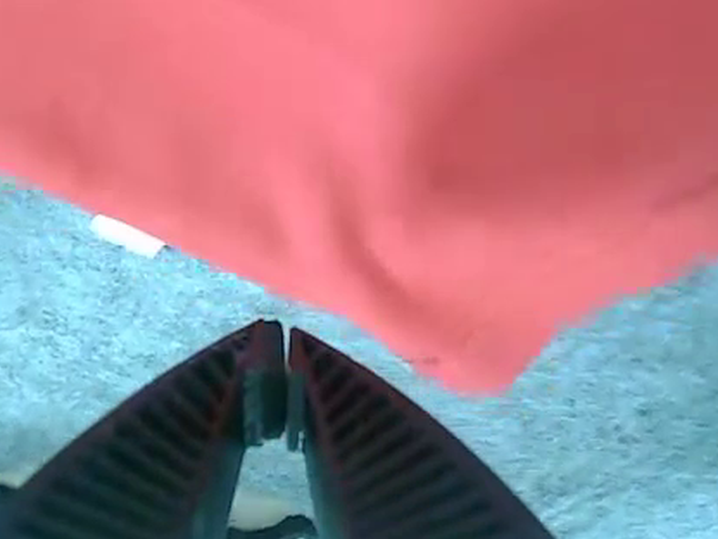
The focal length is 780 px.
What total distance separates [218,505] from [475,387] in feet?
0.38

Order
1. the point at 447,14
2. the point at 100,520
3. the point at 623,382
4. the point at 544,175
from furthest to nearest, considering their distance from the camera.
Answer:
the point at 623,382, the point at 544,175, the point at 447,14, the point at 100,520

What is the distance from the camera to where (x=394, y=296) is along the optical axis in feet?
0.59

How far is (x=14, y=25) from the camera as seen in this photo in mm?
141

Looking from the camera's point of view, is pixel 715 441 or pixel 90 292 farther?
pixel 715 441

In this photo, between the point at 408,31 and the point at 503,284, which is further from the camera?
the point at 503,284

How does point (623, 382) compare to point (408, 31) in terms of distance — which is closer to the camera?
point (408, 31)

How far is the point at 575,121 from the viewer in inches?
5.82

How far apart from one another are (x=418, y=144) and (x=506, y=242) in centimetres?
3.0

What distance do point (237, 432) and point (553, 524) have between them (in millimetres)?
172

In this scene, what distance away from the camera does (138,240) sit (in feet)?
0.59

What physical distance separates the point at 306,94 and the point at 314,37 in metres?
0.01

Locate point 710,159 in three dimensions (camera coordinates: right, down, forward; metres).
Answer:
(0.068, -0.021, 0.152)

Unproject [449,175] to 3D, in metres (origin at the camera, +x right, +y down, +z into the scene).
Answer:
(0.018, -0.019, 0.158)

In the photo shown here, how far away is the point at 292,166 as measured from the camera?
0.525 feet

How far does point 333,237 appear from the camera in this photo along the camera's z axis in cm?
17.1

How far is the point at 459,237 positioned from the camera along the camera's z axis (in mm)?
167

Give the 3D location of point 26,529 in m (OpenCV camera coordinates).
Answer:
(-0.035, 0.028, 0.084)

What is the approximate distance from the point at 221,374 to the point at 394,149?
0.06 metres

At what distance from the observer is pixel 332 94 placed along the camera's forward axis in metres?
0.15

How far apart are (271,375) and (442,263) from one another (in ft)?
0.21

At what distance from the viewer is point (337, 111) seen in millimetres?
150

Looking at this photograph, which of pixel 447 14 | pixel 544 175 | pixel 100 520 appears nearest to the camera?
pixel 100 520
